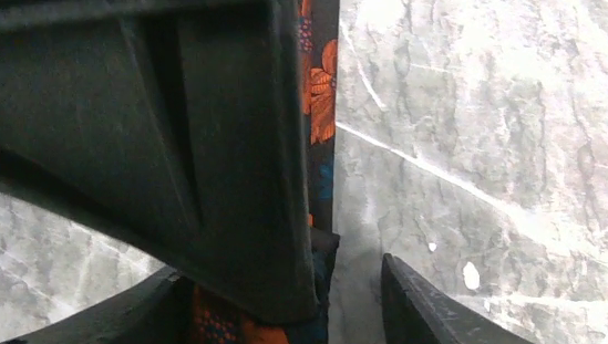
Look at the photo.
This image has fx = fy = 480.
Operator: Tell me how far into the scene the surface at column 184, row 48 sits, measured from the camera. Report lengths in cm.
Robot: roughly 7.5 centimetres
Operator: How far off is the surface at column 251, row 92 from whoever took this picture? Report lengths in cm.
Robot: roughly 7.7 centimetres
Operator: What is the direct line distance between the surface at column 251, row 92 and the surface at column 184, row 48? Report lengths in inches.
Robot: roughly 0.5 inches
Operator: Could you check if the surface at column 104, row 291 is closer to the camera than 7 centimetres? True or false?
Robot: false
